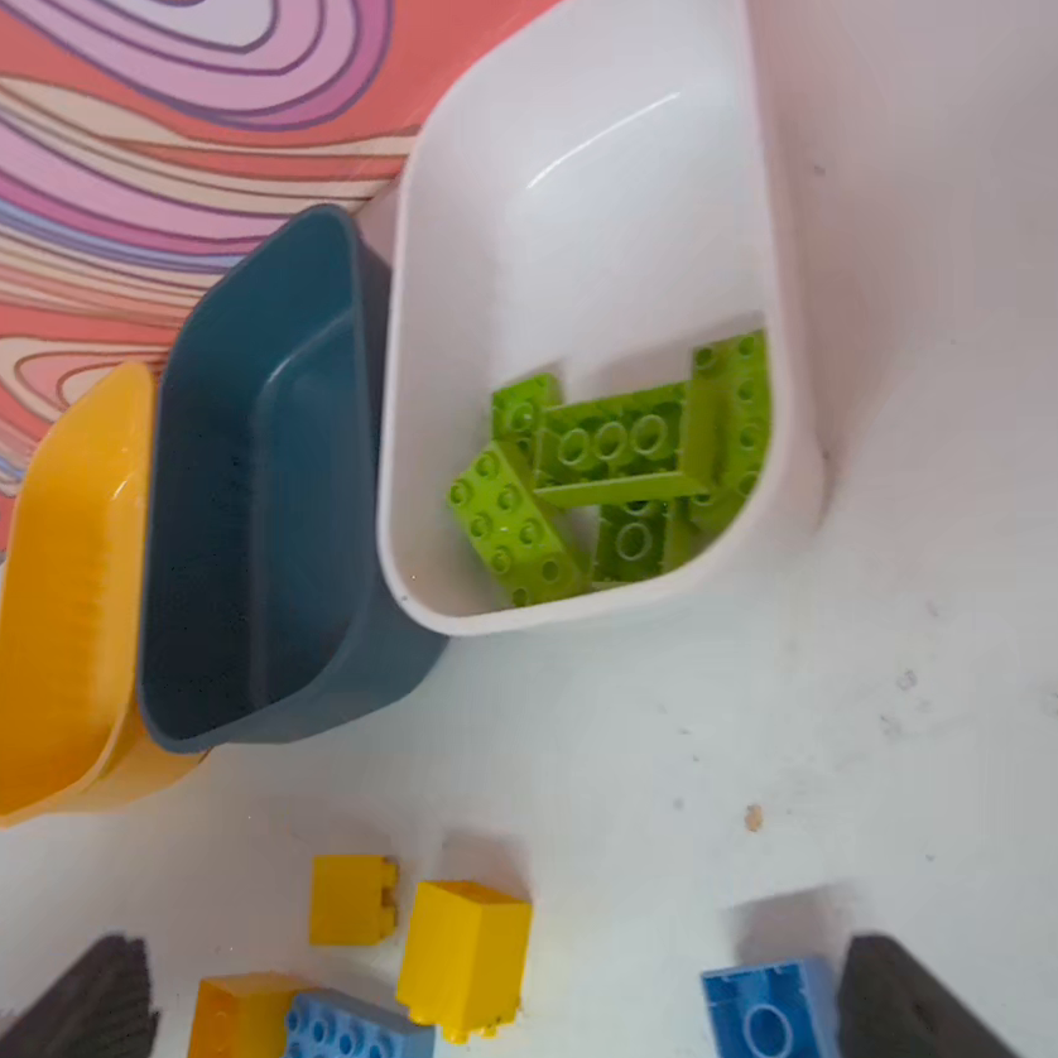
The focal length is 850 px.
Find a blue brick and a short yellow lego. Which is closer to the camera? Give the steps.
Blue brick: at (359, 1056), depth: about 32.2 cm
Short yellow lego: at (460, 977), depth: about 29.1 cm
Comparison: 29.1 < 32.2
Answer: short yellow lego
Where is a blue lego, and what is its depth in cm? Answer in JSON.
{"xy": [772, 1009], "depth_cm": 23.6}
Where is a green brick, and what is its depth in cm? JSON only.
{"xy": [620, 446], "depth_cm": 30.4}
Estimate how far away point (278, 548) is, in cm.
47.7
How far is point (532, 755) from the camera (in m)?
0.34
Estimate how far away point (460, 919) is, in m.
0.30
